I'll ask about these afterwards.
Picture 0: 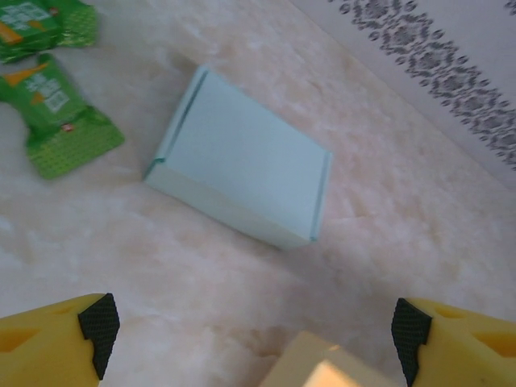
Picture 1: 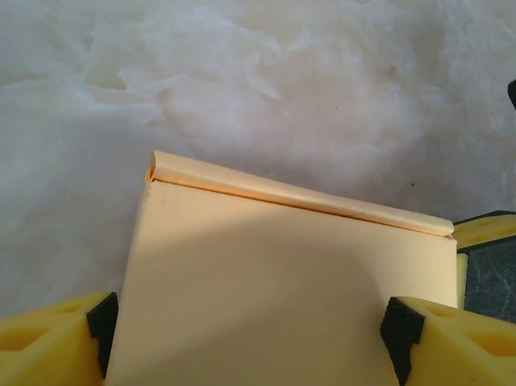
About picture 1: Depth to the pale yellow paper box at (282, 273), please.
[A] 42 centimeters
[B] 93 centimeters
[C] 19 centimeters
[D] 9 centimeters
[D] 9 centimeters

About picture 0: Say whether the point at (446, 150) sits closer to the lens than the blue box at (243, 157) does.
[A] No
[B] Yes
[A] No

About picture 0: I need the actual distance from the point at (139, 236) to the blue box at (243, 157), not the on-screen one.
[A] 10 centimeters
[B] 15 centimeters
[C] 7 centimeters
[A] 10 centimeters

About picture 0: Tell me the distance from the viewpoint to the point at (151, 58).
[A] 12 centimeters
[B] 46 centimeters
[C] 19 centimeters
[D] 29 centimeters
[D] 29 centimeters

